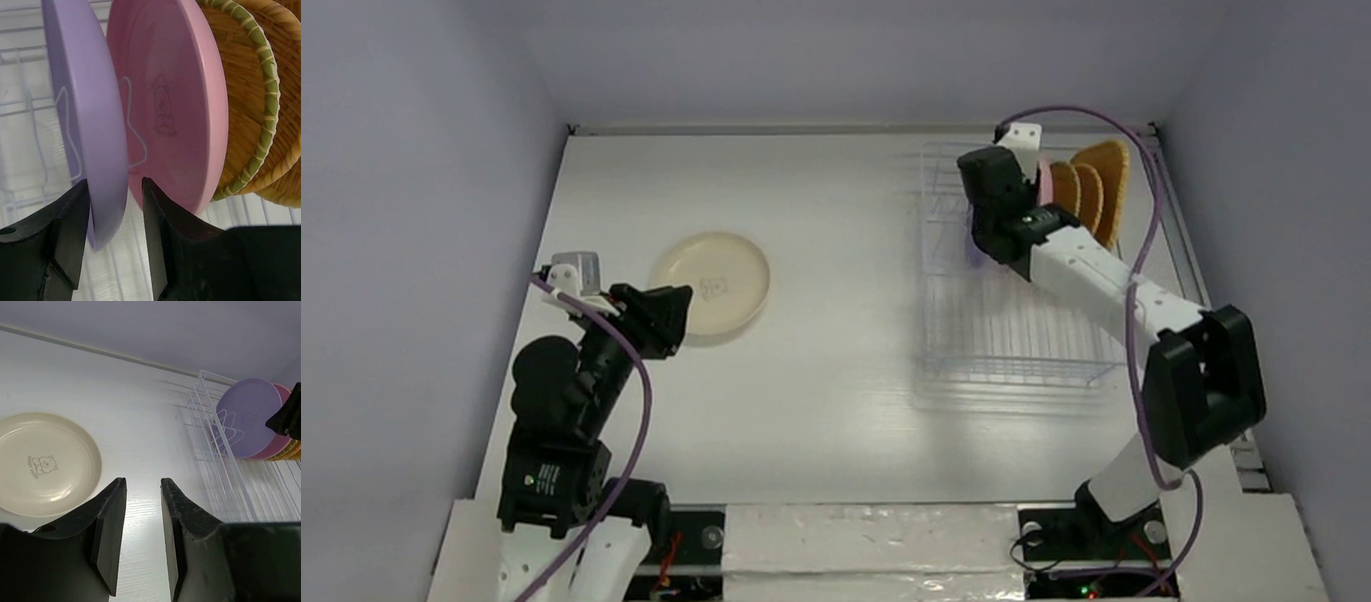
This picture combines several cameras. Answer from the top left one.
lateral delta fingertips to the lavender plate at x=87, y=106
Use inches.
left: 0.4
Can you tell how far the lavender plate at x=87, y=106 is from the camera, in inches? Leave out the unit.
4.2
